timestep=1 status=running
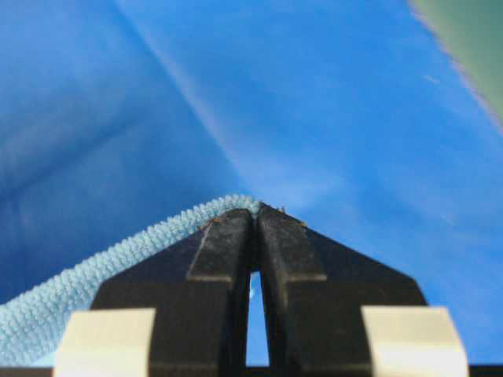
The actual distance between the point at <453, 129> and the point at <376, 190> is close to 7.0 cm.
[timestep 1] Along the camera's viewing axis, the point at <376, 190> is 32.1 cm out.
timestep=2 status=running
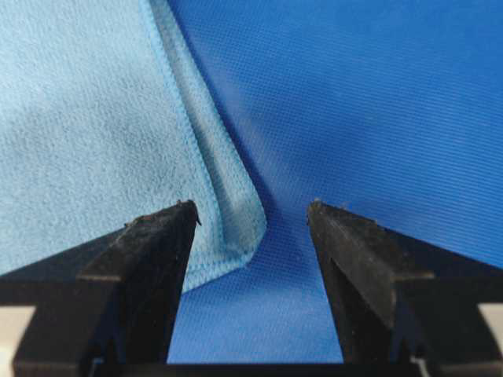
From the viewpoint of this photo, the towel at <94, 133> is 19.7 cm away.
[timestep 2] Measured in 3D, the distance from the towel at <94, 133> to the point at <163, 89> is 3.2 cm.
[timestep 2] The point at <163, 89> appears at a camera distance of 20.1 cm.
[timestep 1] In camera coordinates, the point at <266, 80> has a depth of 32.4 cm.
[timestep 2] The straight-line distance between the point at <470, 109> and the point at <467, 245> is 5.5 cm.
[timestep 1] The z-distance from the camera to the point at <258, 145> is 31.4 cm.
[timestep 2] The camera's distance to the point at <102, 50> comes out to 20.2 cm.
